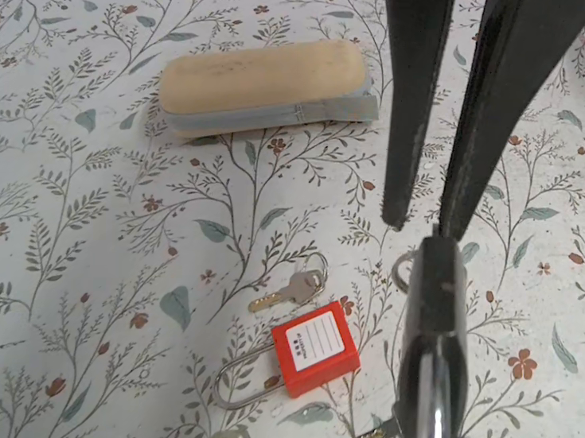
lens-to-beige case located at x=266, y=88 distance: 462 millimetres
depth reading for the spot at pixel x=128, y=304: 415 millimetres
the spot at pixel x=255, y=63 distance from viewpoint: 476 millimetres
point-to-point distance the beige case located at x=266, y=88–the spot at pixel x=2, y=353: 246 millimetres
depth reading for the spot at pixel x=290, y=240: 417 millimetres
